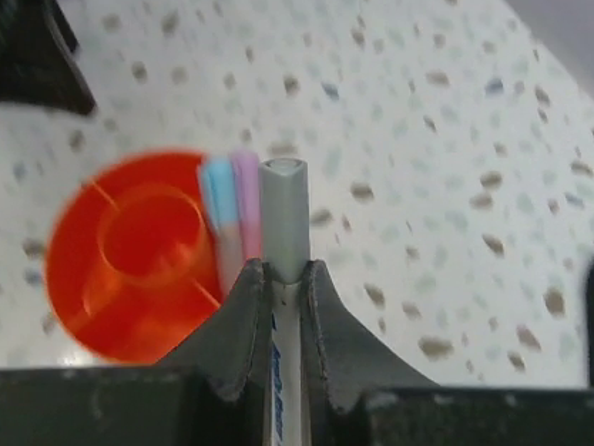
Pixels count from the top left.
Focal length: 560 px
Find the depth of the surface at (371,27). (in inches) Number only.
22.0
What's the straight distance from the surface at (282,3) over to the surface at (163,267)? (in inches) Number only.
12.8
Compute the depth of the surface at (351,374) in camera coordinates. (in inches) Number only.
3.1
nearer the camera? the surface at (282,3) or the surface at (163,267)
surface at (163,267)
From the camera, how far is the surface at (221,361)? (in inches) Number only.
3.3
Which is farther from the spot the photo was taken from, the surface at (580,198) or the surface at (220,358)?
surface at (580,198)
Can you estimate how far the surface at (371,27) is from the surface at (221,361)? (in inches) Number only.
20.8
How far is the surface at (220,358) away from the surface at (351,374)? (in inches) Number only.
0.8
